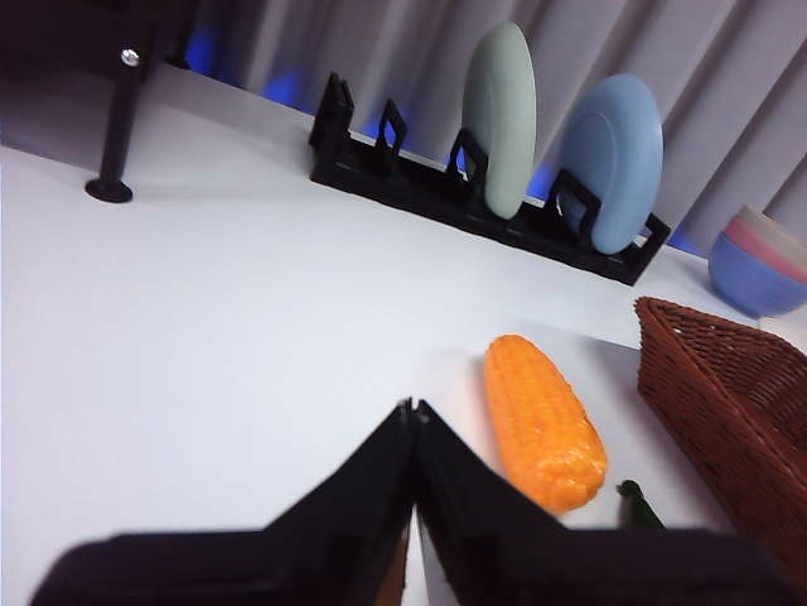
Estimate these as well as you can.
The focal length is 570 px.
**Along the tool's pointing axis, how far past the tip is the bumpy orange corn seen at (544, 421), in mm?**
approximately 139 millimetres

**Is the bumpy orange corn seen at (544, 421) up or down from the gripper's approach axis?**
down

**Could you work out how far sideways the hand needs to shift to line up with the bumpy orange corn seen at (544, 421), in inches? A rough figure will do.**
right by 3 inches

